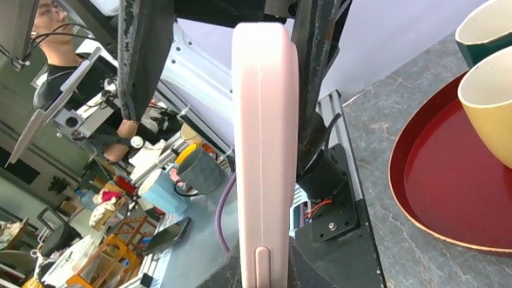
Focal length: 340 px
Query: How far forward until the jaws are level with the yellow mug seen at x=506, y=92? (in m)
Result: 0.198 m
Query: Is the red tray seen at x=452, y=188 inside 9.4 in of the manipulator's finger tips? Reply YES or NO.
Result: NO
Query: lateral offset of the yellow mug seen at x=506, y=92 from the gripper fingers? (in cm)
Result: right: 22.3 cm
